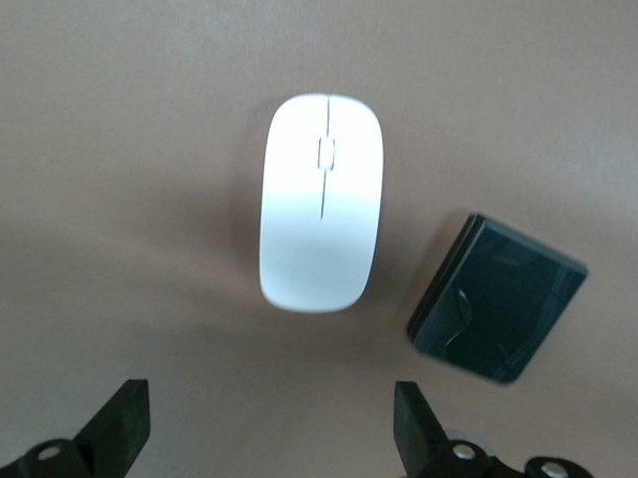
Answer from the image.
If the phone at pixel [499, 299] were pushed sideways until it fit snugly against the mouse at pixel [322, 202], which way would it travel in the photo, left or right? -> left
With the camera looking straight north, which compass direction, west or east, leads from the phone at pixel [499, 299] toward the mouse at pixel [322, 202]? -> west
